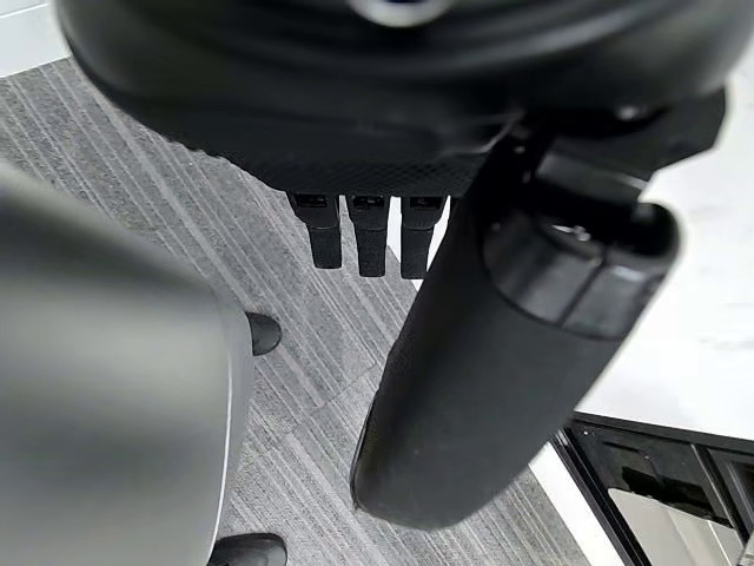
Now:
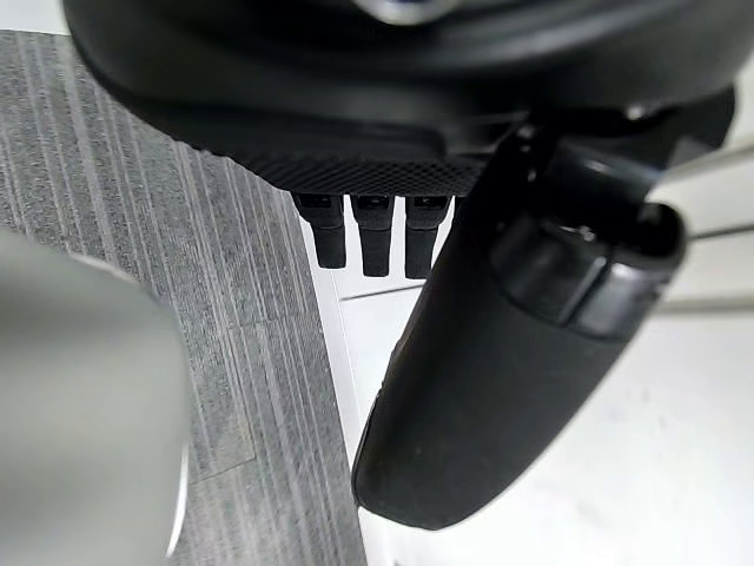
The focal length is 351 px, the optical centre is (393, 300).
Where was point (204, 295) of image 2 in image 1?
[280, 240]
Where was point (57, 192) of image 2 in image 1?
[131, 192]
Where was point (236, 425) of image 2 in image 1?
[349, 339]
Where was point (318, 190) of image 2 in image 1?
on the gripper
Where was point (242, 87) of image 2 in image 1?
on the gripper
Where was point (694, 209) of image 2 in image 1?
out of view
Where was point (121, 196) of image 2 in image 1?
[181, 177]
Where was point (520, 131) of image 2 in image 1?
on the gripper
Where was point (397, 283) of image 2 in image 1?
hidden
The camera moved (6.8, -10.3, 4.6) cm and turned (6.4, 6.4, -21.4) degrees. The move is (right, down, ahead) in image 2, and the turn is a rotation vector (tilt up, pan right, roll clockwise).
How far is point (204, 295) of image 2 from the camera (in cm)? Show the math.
In image 1: (280, 240)
Lens distortion: small
With the camera's turn undone = (280, 240) rotated by (-6.4, -6.4, 21.4) degrees = (262, 232)
Disparity in y = 232 − 295 = -63 px
Pixels from centre = 232 − 300 = -68 px
Depth = (focal length × move down − pixels from centre × move ahead) / disparity = (351 × (-10.3) − (-68) × 4.6) / (-63) = (-3615.3 − (-312.8)) / (-63) = -3302.5 / (-63) = 52.4 cm
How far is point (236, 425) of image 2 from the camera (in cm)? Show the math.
In image 1: (349, 339)
Lens distortion: small
With the camera's turn undone = (349, 339) rotated by (-6.4, -6.4, 21.4) degrees = (289, 353)
Disparity in y = 353 − 425 = -72 px
Pixels from centre = 353 − 300 = 53 px
Depth = (focal length × move down − pixels from centre × move ahead) / disparity = (351 × (-10.3) − 53 × 4.6) / (-72) = (-3615.3 − 243.8) / (-72) = -3859.1 / (-72) = 53.6 cm
